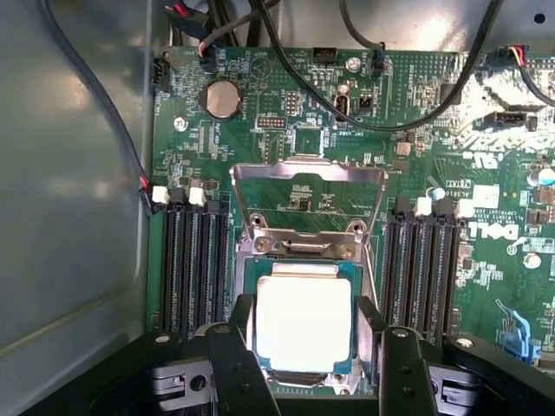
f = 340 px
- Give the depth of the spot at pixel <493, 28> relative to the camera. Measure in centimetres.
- 19.0 centimetres.
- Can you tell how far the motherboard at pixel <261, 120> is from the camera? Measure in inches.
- 7.5 inches.
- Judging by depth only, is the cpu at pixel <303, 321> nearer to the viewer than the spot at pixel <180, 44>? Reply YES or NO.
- YES.
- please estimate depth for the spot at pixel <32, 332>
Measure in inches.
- 4.8 inches.
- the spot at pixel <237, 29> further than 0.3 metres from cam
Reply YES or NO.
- NO.
